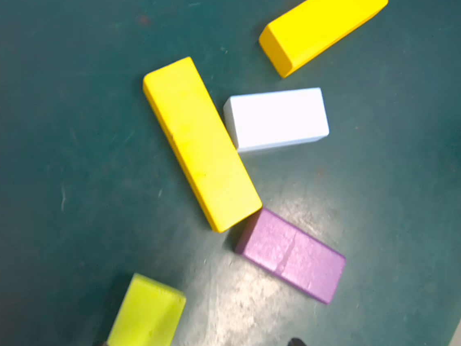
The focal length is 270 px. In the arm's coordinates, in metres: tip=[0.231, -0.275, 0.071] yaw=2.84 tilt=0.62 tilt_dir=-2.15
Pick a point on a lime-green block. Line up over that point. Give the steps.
Lime-green block: at (146, 342)
Going straight down, the gripper lands at: (182, 303)
Error right in the picture ~ -0.017 m
Error up in the picture ~ -0.016 m
Picture right, in the arm's axes = (cos(yaw), sin(yaw)) = (cos(2.84), sin(2.84)) = (-0.955, 0.297)
Picture up, in the arm's axes = (-sin(yaw), cos(yaw)) = (-0.297, -0.955)
Move = error right * picture right + error up * picture up = -0.017 * (-0.955, 0.297) + (-0.016) * (-0.297, -0.955) = (0.021, 0.010) m
New position = tip + move = (0.231, -0.275) + (0.021, 0.010) = (0.252, -0.265) m
Length of the move = sqrt(0.021**2 + 0.010**2) = 0.023 m
Lined up before the move (within 0.02 m)? 0.023 >= 0.02, so no
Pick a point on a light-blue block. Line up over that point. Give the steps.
Light-blue block: at (275, 118)
Going straight down, the gripper lands at: (182, 303)
Error right in the picture ~ 0.055 m
Error up in the picture ~ 0.093 m
Picture right, in the arm's axes = (cos(yaw), sin(yaw)) = (cos(2.84), sin(2.84)) = (-0.955, 0.297)
Picture up, in the arm's axes = (-sin(yaw), cos(yaw)) = (-0.297, -0.955)
Move = error right * picture right + error up * picture up = 0.055 * (-0.955, 0.297) + 0.093 * (-0.297, -0.955) = (-0.080, -0.072) m
New position = tip + move = (0.231, -0.275) + (-0.080, -0.072) = (0.151, -0.347) m
Length of the move = sqrt((-0.080)**2 + (-0.072)**2) = 0.108 m
Lined up before the move (within 0.02 m)? 0.108 >= 0.02, so no
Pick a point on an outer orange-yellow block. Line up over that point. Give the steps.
Outer orange-yellow block: at (324, 18)
Going straight down, the gripper lands at: (182, 303)
Error right in the picture ~ 0.088 m
Error up in the picture ~ 0.154 m
Picture right, in the arm's axes = (cos(yaw), sin(yaw)) = (cos(2.84), sin(2.84)) = (-0.955, 0.297)
Picture up, in the arm's axes = (-sin(yaw), cos(yaw)) = (-0.297, -0.955)
Move = error right * picture right + error up * picture up = 0.088 * (-0.955, 0.297) + 0.154 * (-0.297, -0.955) = (-0.130, -0.121) m
New position = tip + move = (0.231, -0.275) + (-0.130, -0.121) = (0.101, -0.396) m
Length of the move = sqrt((-0.130)**2 + (-0.121)**2) = 0.178 m
Lined up before the move (within 0.02 m)? 0.178 >= 0.02, so no
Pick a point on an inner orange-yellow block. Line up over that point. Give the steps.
Inner orange-yellow block: at (200, 144)
Going straight down, the gripper lands at: (182, 303)
Error right in the picture ~ 0.010 m
Error up in the picture ~ 0.076 m
Picture right, in the arm's axes = (cos(yaw), sin(yaw)) = (cos(2.84), sin(2.84)) = (-0.955, 0.297)
Picture up, in the arm's axes = (-sin(yaw), cos(yaw)) = (-0.297, -0.955)
Move = error right * picture right + error up * picture up = 0.010 * (-0.955, 0.297) + 0.076 * (-0.297, -0.955) = (-0.032, -0.070) m
New position = tip + move = (0.231, -0.275) + (-0.032, -0.070) = (0.199, -0.345) m
Length of the move = sqrt((-0.032)**2 + (-0.070)**2) = 0.077 m
Lined up before the move (within 0.02 m)? 0.077 >= 0.02, so no
